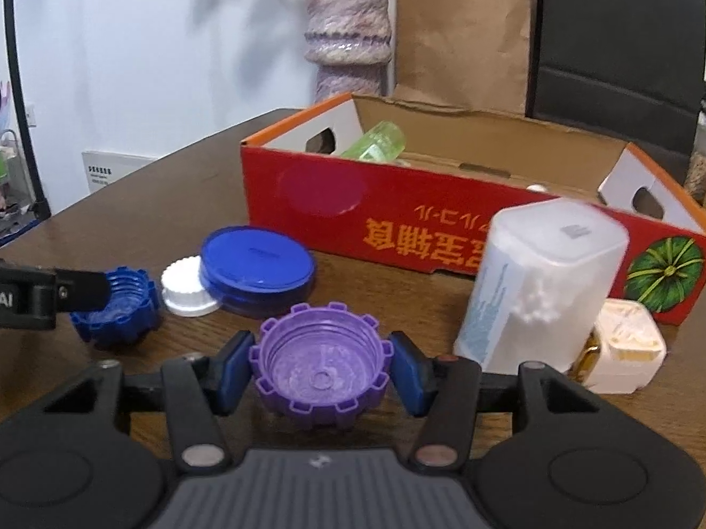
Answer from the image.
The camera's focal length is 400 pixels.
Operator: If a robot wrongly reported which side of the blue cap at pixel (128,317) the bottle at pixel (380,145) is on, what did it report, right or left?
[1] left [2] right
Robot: 1
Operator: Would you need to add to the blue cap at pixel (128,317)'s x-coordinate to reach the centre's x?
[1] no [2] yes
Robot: 2
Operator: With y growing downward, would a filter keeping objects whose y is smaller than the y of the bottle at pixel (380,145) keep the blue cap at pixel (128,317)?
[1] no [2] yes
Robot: 1
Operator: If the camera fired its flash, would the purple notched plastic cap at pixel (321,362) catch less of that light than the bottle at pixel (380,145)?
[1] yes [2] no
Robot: 2
